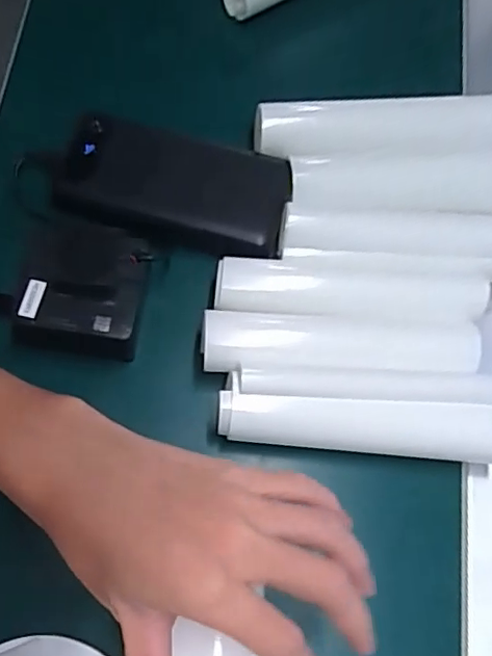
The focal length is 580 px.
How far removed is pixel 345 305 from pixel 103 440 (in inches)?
7.35

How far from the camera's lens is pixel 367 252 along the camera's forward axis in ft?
1.284

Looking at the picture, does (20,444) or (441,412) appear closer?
(20,444)

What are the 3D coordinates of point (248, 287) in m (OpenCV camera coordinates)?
(-0.001, -0.022, 0.376)

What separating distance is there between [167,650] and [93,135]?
0.338 meters

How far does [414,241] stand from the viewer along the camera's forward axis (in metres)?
0.395

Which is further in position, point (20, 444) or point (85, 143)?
point (85, 143)

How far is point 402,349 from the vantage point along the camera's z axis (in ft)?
1.185

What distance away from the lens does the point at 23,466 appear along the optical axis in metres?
0.230

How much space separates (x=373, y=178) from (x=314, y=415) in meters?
0.162

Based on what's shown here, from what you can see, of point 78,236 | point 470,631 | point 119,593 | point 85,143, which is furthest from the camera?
point 85,143

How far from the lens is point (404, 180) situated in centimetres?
40.5

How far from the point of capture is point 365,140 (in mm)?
418

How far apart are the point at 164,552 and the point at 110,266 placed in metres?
0.202

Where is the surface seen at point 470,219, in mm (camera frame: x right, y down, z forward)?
(135, -61, 402)

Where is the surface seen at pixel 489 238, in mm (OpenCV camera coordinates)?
(144, -49, 396)

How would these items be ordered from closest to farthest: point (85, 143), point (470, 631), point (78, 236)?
point (470, 631) → point (78, 236) → point (85, 143)

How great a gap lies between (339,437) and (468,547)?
3.83 inches

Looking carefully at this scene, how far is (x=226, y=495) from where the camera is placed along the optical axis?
234 mm

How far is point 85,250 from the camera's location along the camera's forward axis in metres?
0.362

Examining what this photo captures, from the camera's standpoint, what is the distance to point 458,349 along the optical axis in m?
0.361
